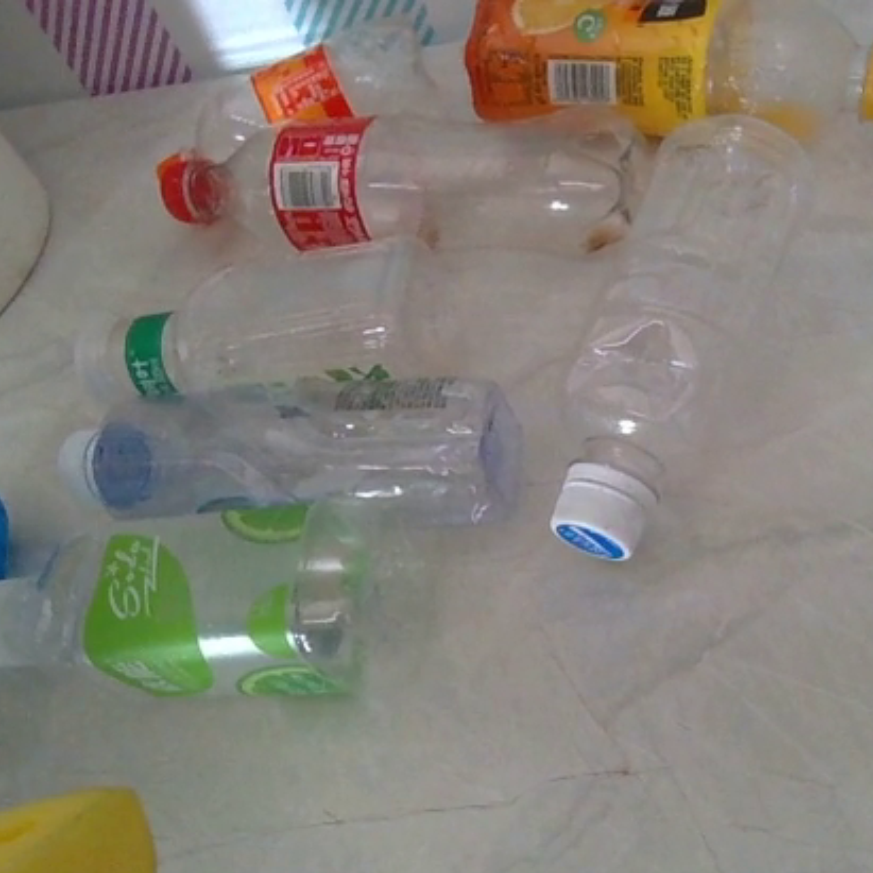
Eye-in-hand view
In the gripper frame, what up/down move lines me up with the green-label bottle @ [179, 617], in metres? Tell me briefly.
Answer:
It's 0.070 metres down.
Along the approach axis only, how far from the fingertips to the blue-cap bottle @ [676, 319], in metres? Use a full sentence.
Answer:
The approach-axis offset between the TCP and the blue-cap bottle @ [676, 319] is 0.209 metres.
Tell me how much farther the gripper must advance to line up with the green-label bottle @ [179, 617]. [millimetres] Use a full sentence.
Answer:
Projected onto the approach axis, the distance from the fingertips to the green-label bottle @ [179, 617] comes to 148 millimetres.
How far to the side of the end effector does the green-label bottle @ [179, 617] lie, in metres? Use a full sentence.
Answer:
The left/right gap between the gripper fingers and the green-label bottle @ [179, 617] measures 0.117 metres to the left.
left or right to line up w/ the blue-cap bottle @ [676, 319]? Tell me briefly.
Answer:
The blue-cap bottle @ [676, 319] lies to the gripper's right.
